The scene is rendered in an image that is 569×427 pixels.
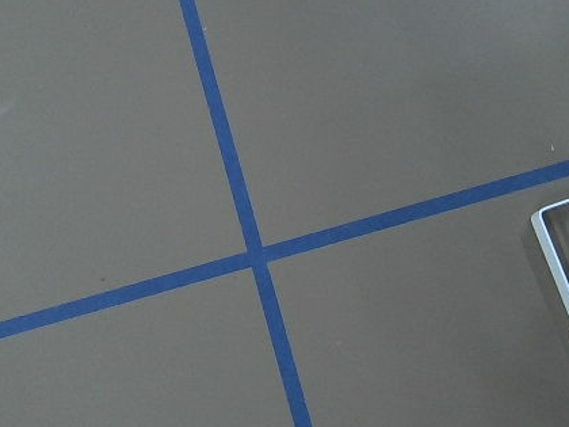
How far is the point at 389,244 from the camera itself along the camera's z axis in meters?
0.395

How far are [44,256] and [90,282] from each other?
3.5cm

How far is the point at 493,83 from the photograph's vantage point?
413 millimetres

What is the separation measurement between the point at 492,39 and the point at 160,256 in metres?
0.261

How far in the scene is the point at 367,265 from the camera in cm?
39.3

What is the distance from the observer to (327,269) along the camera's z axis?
393 millimetres

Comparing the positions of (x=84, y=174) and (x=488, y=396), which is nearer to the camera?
(x=488, y=396)

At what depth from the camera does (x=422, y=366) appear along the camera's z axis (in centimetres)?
38.0

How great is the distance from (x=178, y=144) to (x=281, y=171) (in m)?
0.070

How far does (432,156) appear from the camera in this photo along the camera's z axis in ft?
1.327

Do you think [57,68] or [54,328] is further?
[57,68]

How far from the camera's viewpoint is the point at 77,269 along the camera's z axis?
15.76 inches

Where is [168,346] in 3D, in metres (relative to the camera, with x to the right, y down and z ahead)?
(-0.071, 0.082, 0.389)

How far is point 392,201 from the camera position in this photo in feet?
1.313

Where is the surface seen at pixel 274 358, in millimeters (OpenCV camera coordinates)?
(-6, 88, 385)

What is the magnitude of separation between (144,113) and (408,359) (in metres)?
0.232

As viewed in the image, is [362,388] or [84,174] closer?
[362,388]

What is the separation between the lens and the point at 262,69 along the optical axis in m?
0.421

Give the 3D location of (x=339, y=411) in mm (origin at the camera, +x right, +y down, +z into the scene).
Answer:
(33, 118, 377)

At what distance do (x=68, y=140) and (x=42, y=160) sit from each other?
0.021m

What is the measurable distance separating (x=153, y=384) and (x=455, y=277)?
19.7 cm
